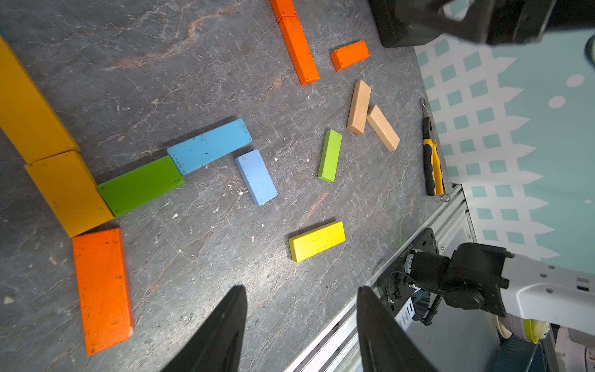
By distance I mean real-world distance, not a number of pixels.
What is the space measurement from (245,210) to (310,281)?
13.2cm

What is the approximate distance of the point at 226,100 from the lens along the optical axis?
0.836ft

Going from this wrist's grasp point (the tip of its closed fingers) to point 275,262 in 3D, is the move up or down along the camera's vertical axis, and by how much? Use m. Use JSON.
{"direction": "down", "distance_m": 0.048}

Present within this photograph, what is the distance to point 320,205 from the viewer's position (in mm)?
315

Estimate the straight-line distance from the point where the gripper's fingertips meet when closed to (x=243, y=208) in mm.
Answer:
173

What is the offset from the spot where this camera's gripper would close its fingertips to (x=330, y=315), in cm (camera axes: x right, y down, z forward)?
(4.5, 13.4, 20.9)

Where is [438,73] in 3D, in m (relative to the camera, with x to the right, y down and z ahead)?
(0.356, -0.258, 0.532)

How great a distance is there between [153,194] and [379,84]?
427 mm

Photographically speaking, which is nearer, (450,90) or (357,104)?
(357,104)

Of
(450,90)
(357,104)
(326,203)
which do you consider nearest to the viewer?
(326,203)

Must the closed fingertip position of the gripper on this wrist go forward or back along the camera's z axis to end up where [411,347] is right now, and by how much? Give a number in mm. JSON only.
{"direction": "back", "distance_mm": 33}

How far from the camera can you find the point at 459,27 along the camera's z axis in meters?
0.160

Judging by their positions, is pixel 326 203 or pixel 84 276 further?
pixel 326 203

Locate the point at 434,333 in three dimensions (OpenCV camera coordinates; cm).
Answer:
(27.9, 29.9, 43.3)

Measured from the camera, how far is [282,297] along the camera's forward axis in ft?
0.878

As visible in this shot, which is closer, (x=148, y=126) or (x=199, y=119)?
(x=148, y=126)

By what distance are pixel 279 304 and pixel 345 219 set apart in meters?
0.152

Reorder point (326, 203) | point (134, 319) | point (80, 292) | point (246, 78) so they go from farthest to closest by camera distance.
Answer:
1. point (326, 203)
2. point (246, 78)
3. point (134, 319)
4. point (80, 292)

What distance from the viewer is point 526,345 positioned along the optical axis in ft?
1.836

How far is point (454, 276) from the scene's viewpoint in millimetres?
318

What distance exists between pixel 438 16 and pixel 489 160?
493 millimetres

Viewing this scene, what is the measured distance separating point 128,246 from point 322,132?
0.272 metres

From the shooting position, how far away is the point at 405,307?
0.391 meters

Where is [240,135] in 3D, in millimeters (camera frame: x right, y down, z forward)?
(-70, -49, 245)

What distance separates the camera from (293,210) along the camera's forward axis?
28.9cm

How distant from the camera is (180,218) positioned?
0.216 metres

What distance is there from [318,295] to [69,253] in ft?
0.880
